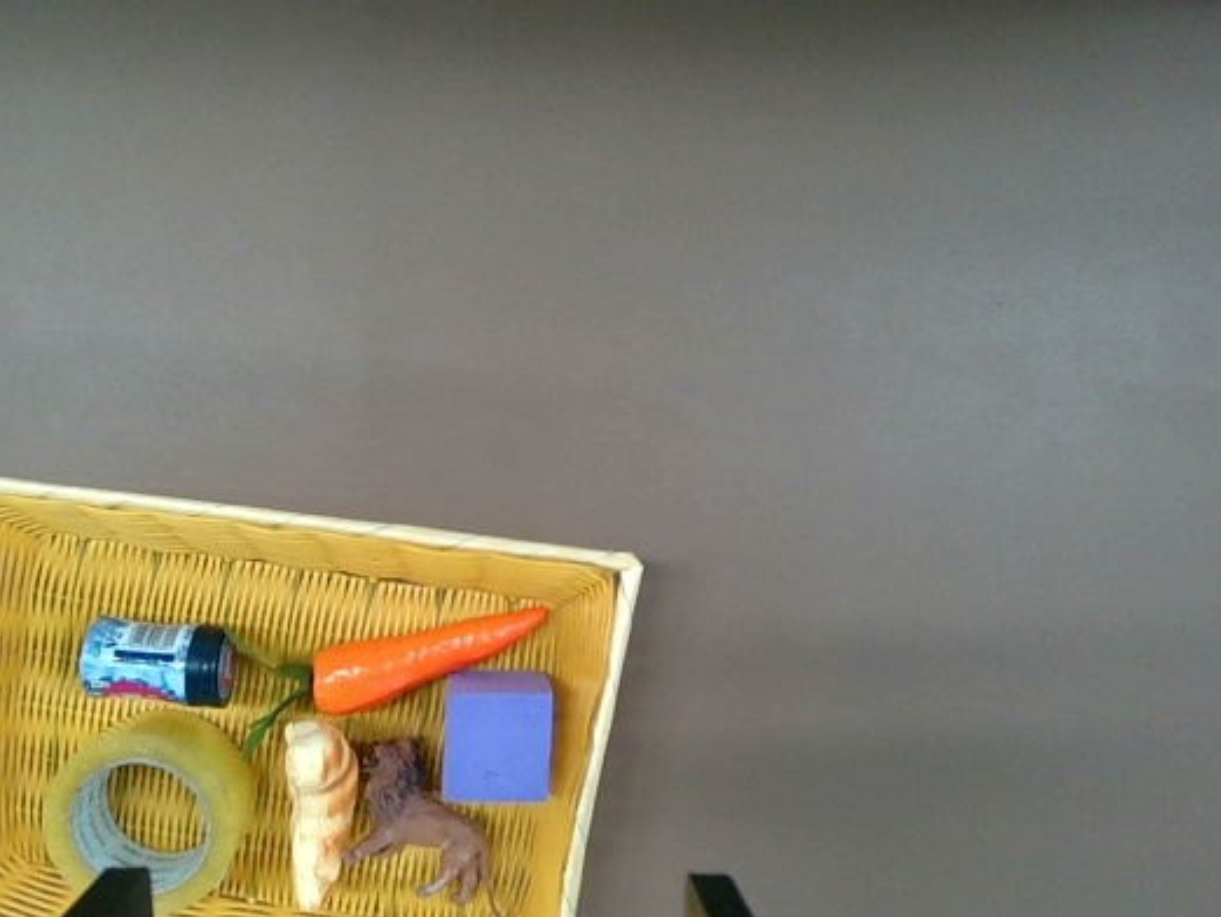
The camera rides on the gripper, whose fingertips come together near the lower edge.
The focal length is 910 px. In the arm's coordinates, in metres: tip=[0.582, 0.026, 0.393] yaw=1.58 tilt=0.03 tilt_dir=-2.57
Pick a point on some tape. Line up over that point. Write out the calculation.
Tape: pixel (178, 742)
Going straight down, the gripper lands at: (473, 602)
Error right in the image: about -0.170 m
Error up in the image: about -0.073 m
Image right, in the arm's axes = (cos(yaw), sin(yaw)) = (cos(1.58), sin(1.58)) = (-0.009, 1.000)
Image up, in the arm's axes = (-sin(yaw), cos(yaw)) = (-1.000, -0.009)
Move = error right * image right + error up * image up = -0.170 * (-0.009, 1.000) + (-0.073) * (-1.000, -0.009) = (0.075, -0.169) m
New position = tip + move = (0.582, 0.026) + (0.075, -0.169) = (0.657, -0.143) m
Length of the move = sqrt(0.075^2 + (-0.169)^2) = 0.185 m
Lined up before moving (within 0.02 m)? 0.185 >= 0.02, so no
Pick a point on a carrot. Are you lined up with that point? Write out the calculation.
Carrot: pixel (366, 672)
Going straight down, the gripper lands at: (473, 602)
Error right in the image: about -0.062 m
Error up in the image: about -0.035 m
Image right, in the arm's axes = (cos(yaw), sin(yaw)) = (cos(1.58), sin(1.58)) = (-0.009, 1.000)
Image up, in the arm's axes = (-sin(yaw), cos(yaw)) = (-1.000, -0.009)
Move = error right * image right + error up * image up = -0.062 * (-0.009, 1.000) + (-0.035) * (-1.000, -0.009) = (0.036, -0.062) m
New position = tip + move = (0.582, 0.026) + (0.036, -0.062) = (0.618, -0.036) m
Length of the move = sqrt(0.036^2 + (-0.062)^2) = 0.072 m
Lined up (within 0.02 m)? 0.072 >= 0.02, so no
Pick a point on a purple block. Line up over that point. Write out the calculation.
Purple block: pixel (499, 712)
Going straight down, the gripper lands at: (473, 602)
Error right in the image: about 0.015 m
Error up in the image: about -0.053 m
Image right, in the arm's axes = (cos(yaw), sin(yaw)) = (cos(1.58), sin(1.58)) = (-0.009, 1.000)
Image up, in the arm's axes = (-sin(yaw), cos(yaw)) = (-1.000, -0.009)
Move = error right * image right + error up * image up = 0.015 * (-0.009, 1.000) + (-0.053) * (-1.000, -0.009) = (0.053, 0.015) m
New position = tip + move = (0.582, 0.026) + (0.053, 0.015) = (0.635, 0.041) m
Length of the move = sqrt(0.053^2 + 0.015^2) = 0.055 m
Lined up before moving (within 0.02 m)? 0.055 >= 0.02, so no
